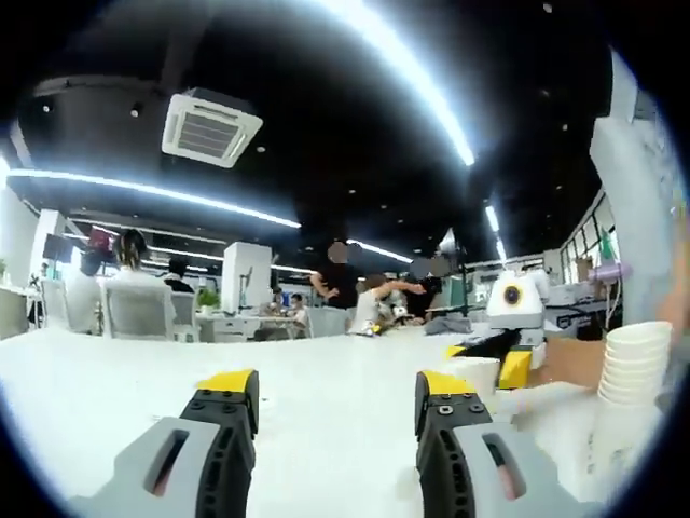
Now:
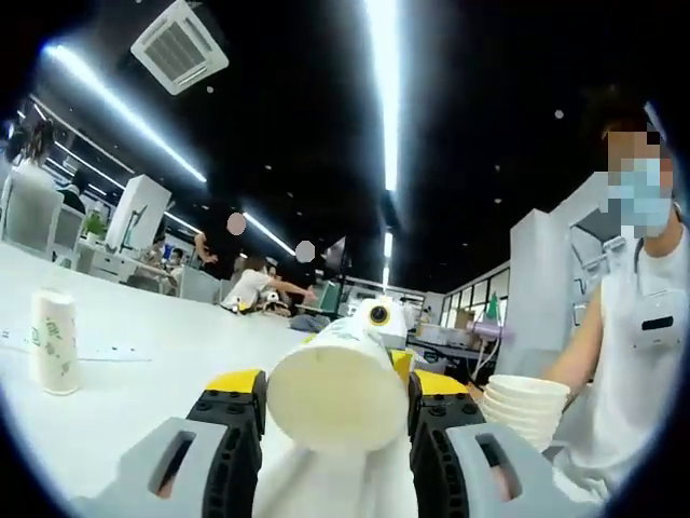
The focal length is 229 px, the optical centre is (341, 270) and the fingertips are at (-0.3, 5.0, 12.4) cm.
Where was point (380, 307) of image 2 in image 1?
[511, 287]
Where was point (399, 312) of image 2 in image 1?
[531, 286]
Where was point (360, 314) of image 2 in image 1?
[495, 301]
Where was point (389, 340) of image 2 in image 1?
[526, 320]
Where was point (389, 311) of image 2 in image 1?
[521, 288]
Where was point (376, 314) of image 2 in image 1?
[510, 296]
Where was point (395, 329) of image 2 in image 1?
[530, 306]
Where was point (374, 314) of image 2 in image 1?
[508, 296]
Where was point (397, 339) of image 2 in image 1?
[534, 317]
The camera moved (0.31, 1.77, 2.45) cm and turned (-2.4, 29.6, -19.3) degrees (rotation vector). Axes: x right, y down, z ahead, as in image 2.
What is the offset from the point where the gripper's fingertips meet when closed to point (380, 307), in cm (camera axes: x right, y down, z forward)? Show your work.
Same point in image 1: (511, 287)
Lens distortion: too large to triangulate
Estimated depth ≈ 28.8 cm
Right of the camera = (x - centre x) × depth / focal length = (380 - 341) × 28.8 / 229 = 4.9 cm
Down from the camera = (y - centre y) × depth / focal length = (307 - 270) × 28.8 / 229 = 4.7 cm
Offset = (right, down, depth) - fingertips = (4.9, 4.7, 28.8) - (-0.3, 5.0, 12.4) = (5.2, -0.3, 16.4) cm
Between the fingers? no
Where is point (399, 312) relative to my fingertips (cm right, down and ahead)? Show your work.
Same point in image 1: (531, 286)
Lens distortion: too large to triangulate
Estimated depth ≈ 28.6 cm
Right of the camera ≈ 7.5 cm
Down from the camera ≈ 5.4 cm
Offset = (right, down, depth) - fingertips = (7.5, 5.4, 28.6) - (-0.3, 5.0, 12.4) = (7.8, 0.4, 16.2) cm
Between the fingers? no
